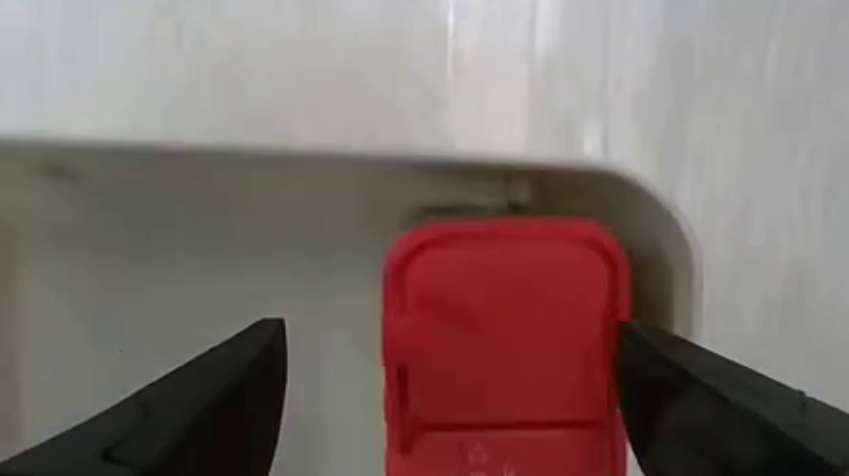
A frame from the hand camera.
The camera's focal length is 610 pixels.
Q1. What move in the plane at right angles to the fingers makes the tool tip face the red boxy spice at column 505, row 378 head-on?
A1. 0.9cm right and 0.5cm down should do it.

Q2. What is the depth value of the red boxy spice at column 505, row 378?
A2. That's 10.9cm.

